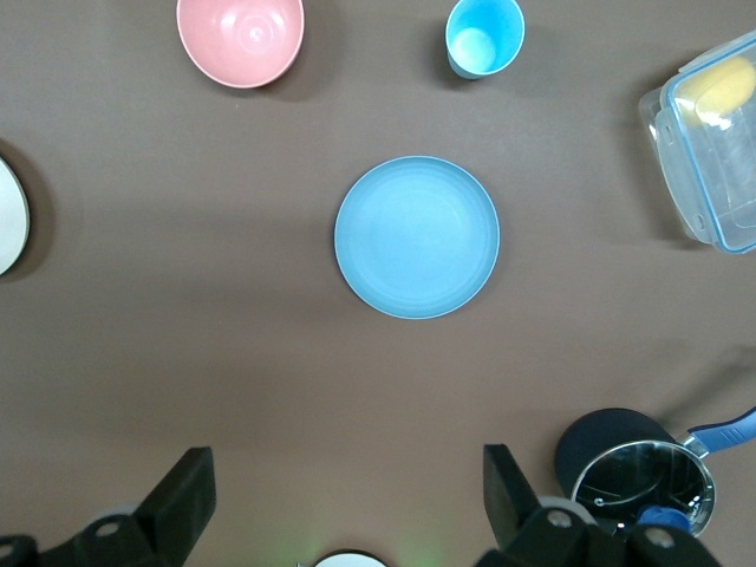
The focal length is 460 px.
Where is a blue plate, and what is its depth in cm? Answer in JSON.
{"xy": [416, 221], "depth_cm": 56.7}
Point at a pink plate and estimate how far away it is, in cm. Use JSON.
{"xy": [242, 41], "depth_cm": 52.3}
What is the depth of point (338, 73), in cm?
53.6
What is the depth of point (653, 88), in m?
0.52
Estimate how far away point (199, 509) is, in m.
0.14
